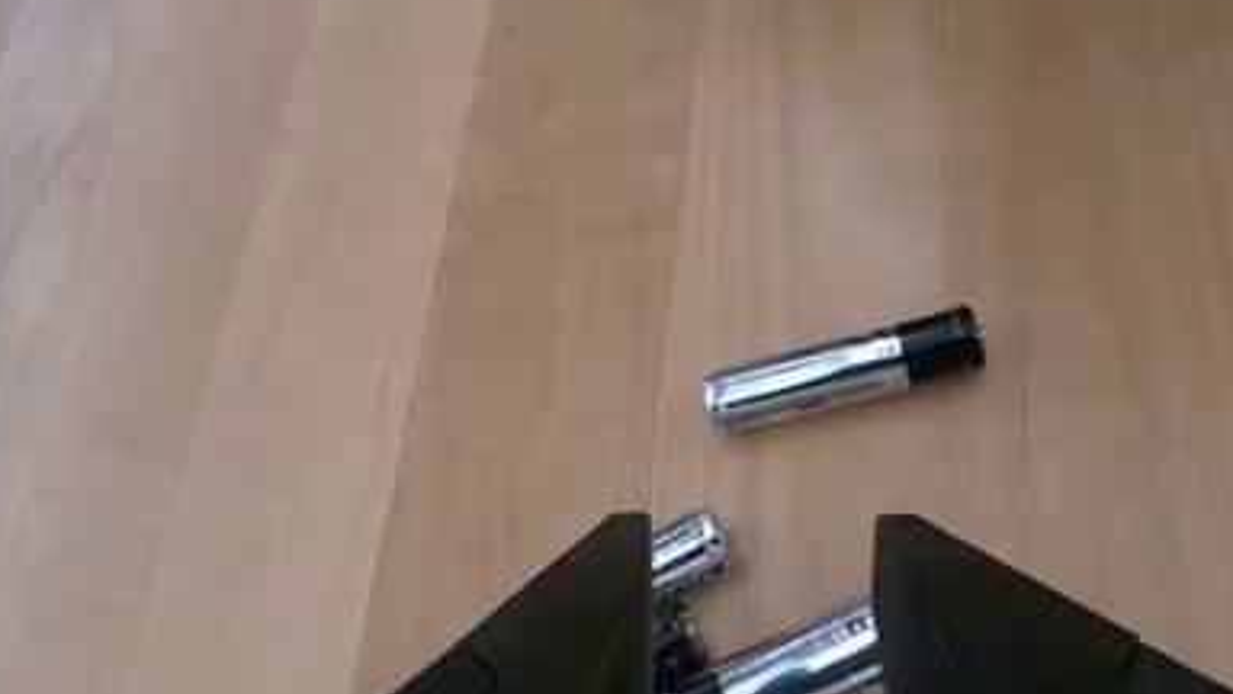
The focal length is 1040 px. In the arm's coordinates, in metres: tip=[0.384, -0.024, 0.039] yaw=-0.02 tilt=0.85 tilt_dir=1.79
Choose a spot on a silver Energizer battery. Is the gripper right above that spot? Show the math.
Silver Energizer battery: at (781, 692)
Spot straight below the gripper: (833, 644)
Error right in the image ≈ -0.008 m
Error up in the image ≈ -0.006 m
Image right, in the arm's axes = (cos(yaw), sin(yaw)) = (cos(-0.02), sin(-0.02)) = (1.000, -0.020)
Image up, in the arm's axes = (-sin(yaw), cos(yaw)) = (0.020, 1.000)
Move = error right × image right + error up × image up = -0.008 × (1.000, -0.020) + (-0.006) × (0.020, 1.000) = (-0.008, -0.006) m
New position = tip + move = (0.384, -0.024) + (-0.008, -0.006) = (0.376, -0.030) m
Length of the move = √((-0.008)² + (-0.006)²) = 0.010 m
Lined up (within 0.02 m)? 0.010 < 0.02, so yes
